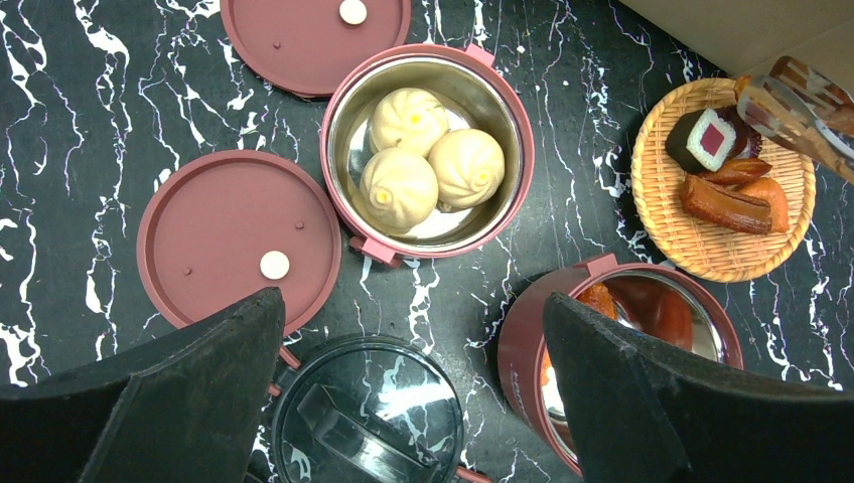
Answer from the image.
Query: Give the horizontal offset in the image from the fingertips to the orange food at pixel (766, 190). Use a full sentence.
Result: Centering the tool tip on the orange food at pixel (766, 190) calls for a sideways translation of 29.8 cm right.
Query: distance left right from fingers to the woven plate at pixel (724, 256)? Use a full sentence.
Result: In the left-right direction, the woven plate is displaced from the claw by 26.8 cm right.
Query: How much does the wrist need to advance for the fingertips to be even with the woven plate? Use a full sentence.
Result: The axial distance from the jaws to the woven plate is 15.1 cm.
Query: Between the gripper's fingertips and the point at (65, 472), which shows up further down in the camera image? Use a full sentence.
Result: The point at (65, 472) is further down in the camera image.
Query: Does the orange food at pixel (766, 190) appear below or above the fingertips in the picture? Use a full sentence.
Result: In the picture, the orange food at pixel (766, 190) is above the fingertips.
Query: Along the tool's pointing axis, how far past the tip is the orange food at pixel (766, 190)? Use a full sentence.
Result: Projected onto the approach axis, the distance from the fingertips to the orange food at pixel (766, 190) comes to 18.9 cm.
